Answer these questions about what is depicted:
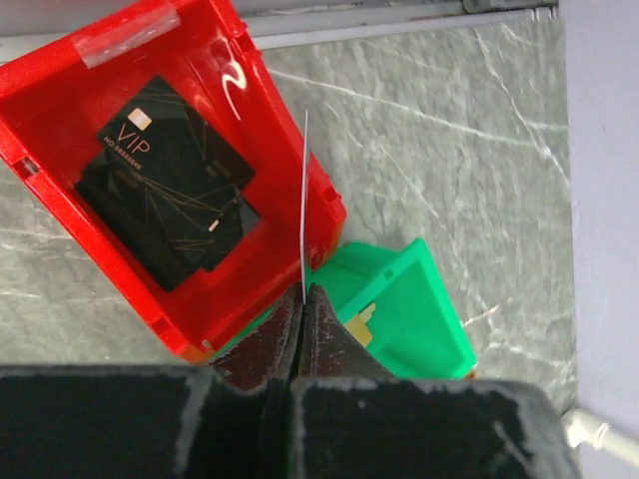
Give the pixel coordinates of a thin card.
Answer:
[304, 200]

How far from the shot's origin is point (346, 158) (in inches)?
13.33

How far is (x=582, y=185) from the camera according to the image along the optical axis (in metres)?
0.49

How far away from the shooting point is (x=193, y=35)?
0.22 meters

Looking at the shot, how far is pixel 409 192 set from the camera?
375mm

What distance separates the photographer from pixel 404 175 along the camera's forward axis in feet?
1.21

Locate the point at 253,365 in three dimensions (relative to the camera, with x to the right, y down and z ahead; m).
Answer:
(-0.012, 0.023, 0.079)

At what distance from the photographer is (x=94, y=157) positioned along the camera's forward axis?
9.78 inches

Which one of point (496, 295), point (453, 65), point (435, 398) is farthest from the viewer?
point (496, 295)

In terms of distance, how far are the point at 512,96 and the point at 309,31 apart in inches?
8.79

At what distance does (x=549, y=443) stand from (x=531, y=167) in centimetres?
48.0

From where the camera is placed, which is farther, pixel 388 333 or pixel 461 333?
pixel 388 333

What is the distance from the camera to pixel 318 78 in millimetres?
317

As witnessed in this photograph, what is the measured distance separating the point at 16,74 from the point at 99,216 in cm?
9.9

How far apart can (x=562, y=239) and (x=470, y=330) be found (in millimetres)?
172

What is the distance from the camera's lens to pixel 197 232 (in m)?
0.28

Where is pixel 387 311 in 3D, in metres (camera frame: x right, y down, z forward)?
(0.057, 0.060, 0.354)

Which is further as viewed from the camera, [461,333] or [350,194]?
[350,194]
